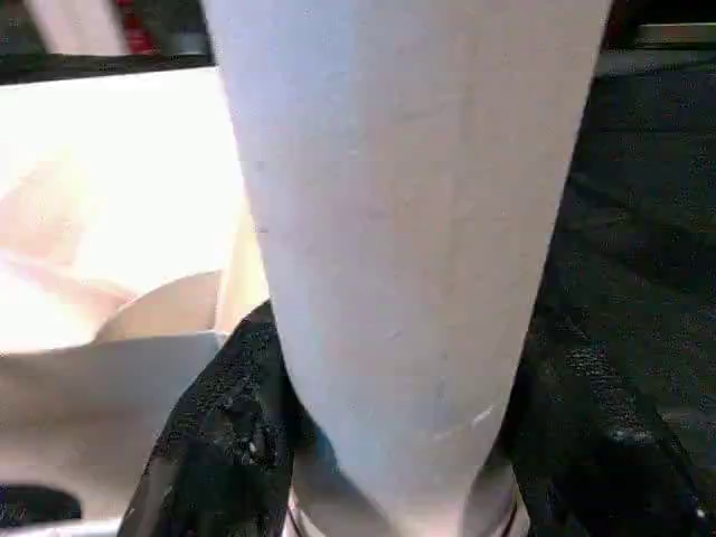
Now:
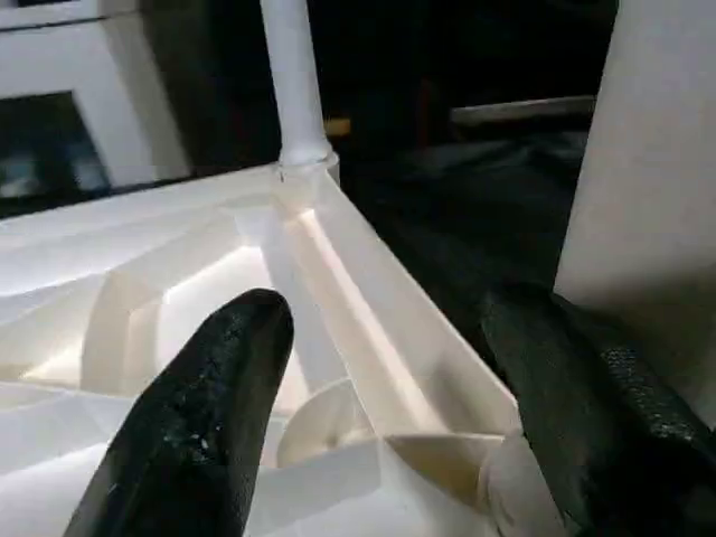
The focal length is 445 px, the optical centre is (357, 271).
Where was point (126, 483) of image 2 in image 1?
on the gripper
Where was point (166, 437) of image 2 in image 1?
on the gripper
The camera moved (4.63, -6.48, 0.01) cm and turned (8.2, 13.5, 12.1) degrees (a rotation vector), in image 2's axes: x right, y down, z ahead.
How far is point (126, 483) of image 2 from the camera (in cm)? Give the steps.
In image 1: it moves with the camera, so can't triangulate
Depth: about 6.0 cm
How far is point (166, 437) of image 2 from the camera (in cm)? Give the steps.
In image 1: it moves with the camera, so can't triangulate
Depth: about 6.5 cm
